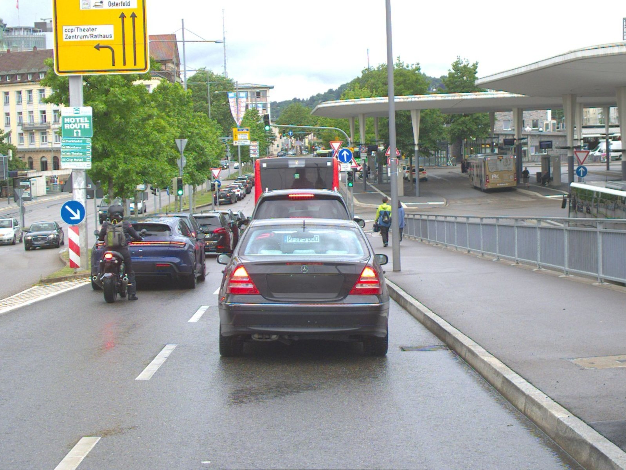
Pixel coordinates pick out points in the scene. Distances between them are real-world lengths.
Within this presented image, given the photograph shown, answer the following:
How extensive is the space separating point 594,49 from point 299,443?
127 feet

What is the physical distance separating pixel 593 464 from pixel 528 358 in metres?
4.23

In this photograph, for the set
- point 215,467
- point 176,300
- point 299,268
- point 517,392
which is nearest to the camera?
point 215,467

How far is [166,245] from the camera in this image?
983 inches

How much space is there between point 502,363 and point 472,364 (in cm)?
160

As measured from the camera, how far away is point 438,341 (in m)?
15.0

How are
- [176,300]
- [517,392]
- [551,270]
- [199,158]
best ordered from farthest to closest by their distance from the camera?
[199,158], [551,270], [176,300], [517,392]

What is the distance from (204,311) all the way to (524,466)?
1196 cm

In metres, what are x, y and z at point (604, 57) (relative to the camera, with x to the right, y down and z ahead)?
(9.68, -5.84, 44.56)

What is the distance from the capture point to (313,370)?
12.5 meters

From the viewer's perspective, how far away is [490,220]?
109ft

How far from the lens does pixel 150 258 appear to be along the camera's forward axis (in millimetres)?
24742

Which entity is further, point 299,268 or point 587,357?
point 299,268

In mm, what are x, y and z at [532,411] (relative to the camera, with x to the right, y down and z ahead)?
(1566, 1251, 9571)

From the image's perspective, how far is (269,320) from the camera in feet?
41.3

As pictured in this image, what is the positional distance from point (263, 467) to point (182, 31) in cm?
2594

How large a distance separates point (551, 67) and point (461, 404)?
4328cm

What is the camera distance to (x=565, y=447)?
27.9 feet

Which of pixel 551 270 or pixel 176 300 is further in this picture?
pixel 551 270

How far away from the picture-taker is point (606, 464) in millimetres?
7405

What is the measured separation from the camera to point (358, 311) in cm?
1253

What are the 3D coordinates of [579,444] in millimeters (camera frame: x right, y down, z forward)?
(1602, 1247, 8063)

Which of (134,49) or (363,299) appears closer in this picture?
(363,299)
